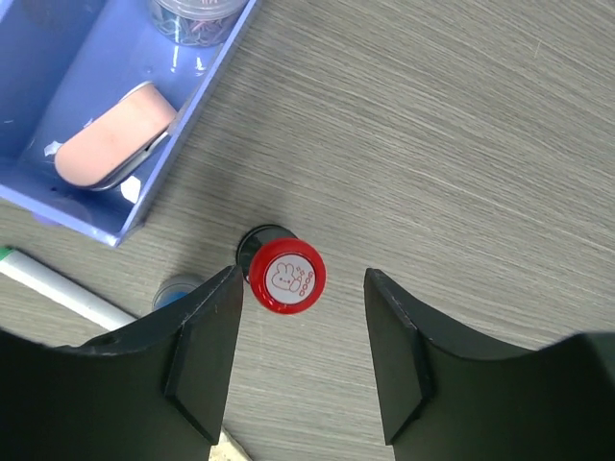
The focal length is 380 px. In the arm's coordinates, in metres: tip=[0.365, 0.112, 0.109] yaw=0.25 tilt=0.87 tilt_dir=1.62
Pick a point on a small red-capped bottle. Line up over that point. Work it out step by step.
Small red-capped bottle: pixel (284, 273)
Where the gripper would land: (289, 267)
Offset right in the image ≈ -0.003 m
Offset up in the image ≈ -0.003 m
Image right, in the arm's axes = (cos(yaw), sin(yaw)) = (cos(0.25), sin(0.25)) = (0.969, 0.247)
Image up, in the arm's axes = (-sin(yaw), cos(yaw)) = (-0.247, 0.969)
Move = offset right · image right + offset up · image up = -0.003 · (0.969, 0.247) + (-0.003) · (-0.247, 0.969) = (-0.002, -0.004) m
Target = tip + move = (0.365, 0.112) + (-0.002, -0.004) = (0.363, 0.108) m
Length of the move = √((-0.002)² + (-0.004)²) = 0.004 m
Lined up to begin with (within 0.02 m)? 0.004 < 0.02, so yes
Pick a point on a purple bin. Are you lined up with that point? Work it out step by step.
Purple bin: pixel (73, 55)
Where the gripper would land: (289, 267)
Offset right in the image ≈ -0.110 m
Offset up in the image ≈ 0.110 m
Image right, in the arm's axes = (cos(yaw), sin(yaw)) = (cos(0.25), sin(0.25)) = (0.969, 0.247)
Image up, in the arm's axes = (-sin(yaw), cos(yaw)) = (-0.247, 0.969)
Move = offset right · image right + offset up · image up = -0.110 · (0.969, 0.247) + 0.110 · (-0.247, 0.969) = (-0.134, 0.079) m
Target = tip + move = (0.365, 0.112) + (-0.134, 0.079) = (0.231, 0.191) m
Length of the move = √((-0.134)² + 0.079²) = 0.156 m
Lined up (within 0.02 m)? 0.156 ≥ 0.02, so no
